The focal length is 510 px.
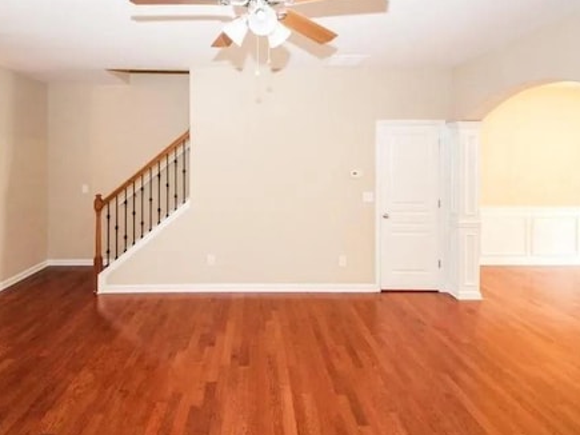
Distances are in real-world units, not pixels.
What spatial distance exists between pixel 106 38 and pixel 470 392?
4120mm

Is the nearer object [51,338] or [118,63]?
[51,338]

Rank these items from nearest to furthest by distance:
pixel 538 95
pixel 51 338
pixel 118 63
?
pixel 51 338, pixel 118 63, pixel 538 95

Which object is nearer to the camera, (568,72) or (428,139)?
(568,72)

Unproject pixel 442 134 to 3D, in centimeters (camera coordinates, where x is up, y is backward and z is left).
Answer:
(102, -630, -184)

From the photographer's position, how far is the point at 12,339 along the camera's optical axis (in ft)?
14.4

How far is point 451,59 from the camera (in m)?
5.60

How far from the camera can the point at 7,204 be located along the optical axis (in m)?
6.29

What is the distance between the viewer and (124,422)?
117 inches

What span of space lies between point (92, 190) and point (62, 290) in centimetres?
197

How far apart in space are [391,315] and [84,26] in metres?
3.99

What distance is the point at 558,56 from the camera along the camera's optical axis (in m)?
3.99

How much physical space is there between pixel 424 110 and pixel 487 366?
131 inches

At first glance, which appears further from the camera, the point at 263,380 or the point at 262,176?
the point at 262,176

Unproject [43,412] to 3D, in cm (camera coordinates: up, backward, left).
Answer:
(-120, -306, 152)

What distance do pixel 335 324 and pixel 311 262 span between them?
140cm

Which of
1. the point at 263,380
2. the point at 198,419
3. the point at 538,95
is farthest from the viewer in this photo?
the point at 538,95

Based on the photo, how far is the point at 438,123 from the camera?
6.29m

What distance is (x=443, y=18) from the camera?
13.2 ft

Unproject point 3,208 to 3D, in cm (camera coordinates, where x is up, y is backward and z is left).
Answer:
(11, -618, 358)

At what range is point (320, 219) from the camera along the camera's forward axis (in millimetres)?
6266

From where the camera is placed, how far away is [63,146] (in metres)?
7.57

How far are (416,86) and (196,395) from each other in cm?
453
